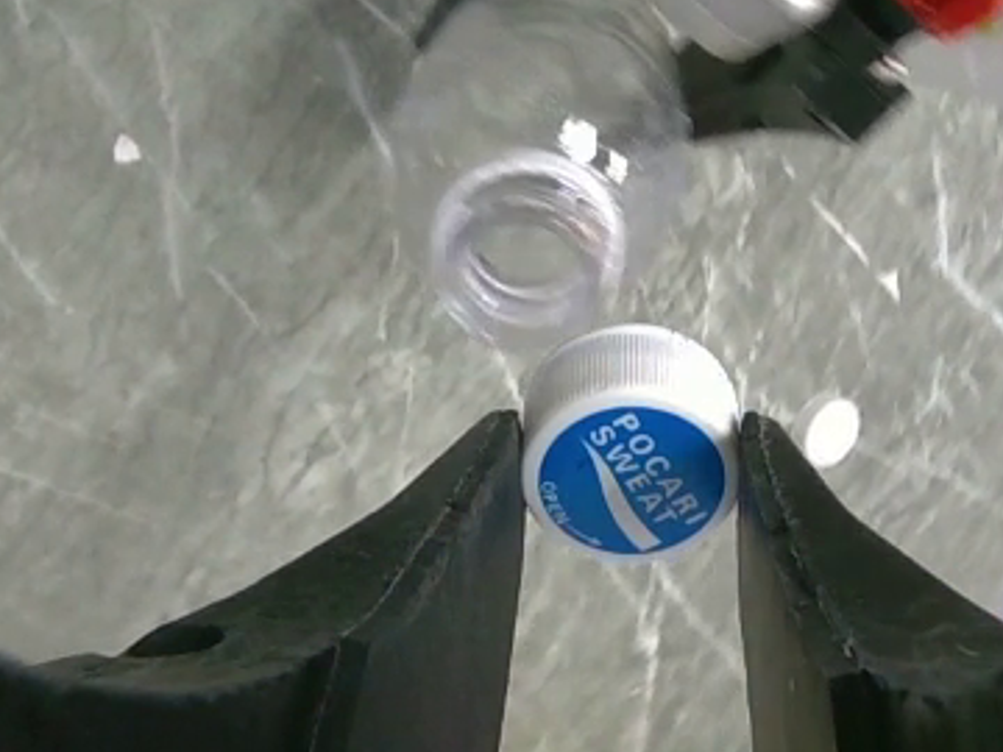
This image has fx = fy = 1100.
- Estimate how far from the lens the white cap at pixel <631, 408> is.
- 13.5 centimetres
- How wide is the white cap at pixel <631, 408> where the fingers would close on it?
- 2.6 centimetres
